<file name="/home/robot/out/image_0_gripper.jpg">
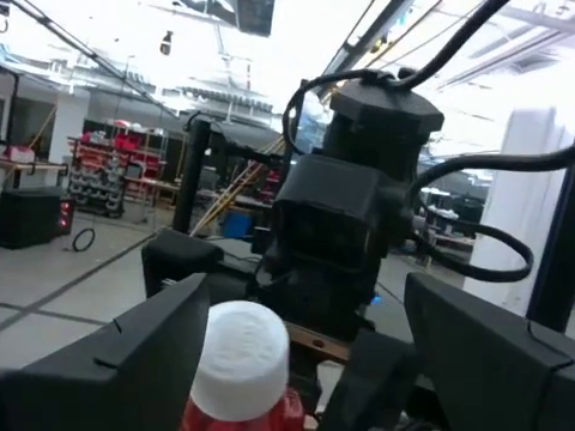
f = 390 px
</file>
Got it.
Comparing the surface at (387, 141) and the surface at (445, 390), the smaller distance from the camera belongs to the surface at (445, 390).
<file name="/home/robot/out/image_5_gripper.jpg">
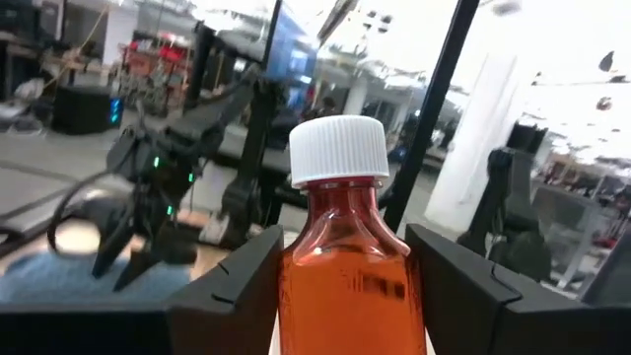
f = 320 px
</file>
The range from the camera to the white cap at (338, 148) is 9 centimetres.
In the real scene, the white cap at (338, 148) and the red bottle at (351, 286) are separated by 4 centimetres, point to point.
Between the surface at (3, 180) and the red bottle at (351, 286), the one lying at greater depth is the surface at (3, 180).
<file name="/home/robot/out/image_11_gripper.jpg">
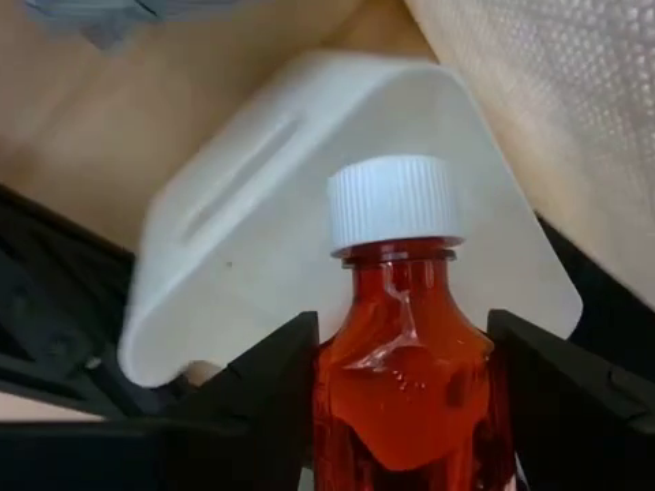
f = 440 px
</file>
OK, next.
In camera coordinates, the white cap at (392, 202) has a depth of 9 centimetres.
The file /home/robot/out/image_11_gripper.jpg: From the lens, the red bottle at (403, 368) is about 8 centimetres away.
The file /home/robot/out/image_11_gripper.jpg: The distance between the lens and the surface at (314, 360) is 9 centimetres.
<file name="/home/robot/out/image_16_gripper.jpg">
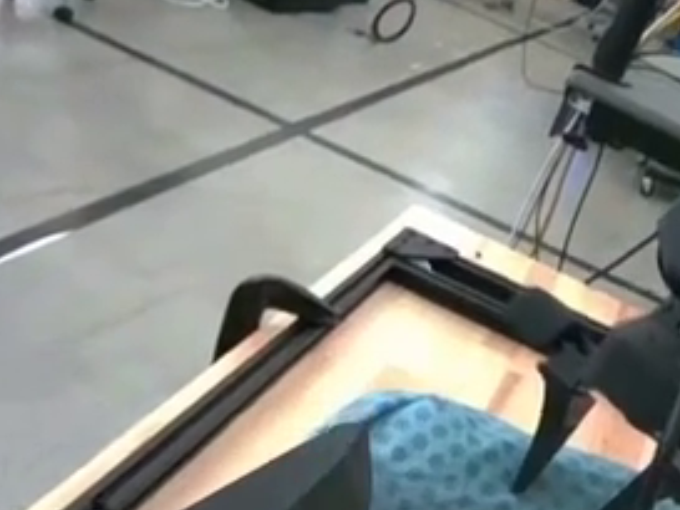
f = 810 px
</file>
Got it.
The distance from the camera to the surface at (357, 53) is 452 centimetres.
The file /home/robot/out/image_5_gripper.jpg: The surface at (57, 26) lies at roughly 414 centimetres from the camera.
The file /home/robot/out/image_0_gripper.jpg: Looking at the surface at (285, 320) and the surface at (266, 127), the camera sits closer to the surface at (285, 320).
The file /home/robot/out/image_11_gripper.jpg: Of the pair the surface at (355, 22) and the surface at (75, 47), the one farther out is the surface at (355, 22).
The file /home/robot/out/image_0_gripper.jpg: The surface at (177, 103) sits 544 centimetres from the camera.
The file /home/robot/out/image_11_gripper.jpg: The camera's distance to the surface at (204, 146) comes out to 20 centimetres.
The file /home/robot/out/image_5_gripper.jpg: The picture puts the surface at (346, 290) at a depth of 8 centimetres.
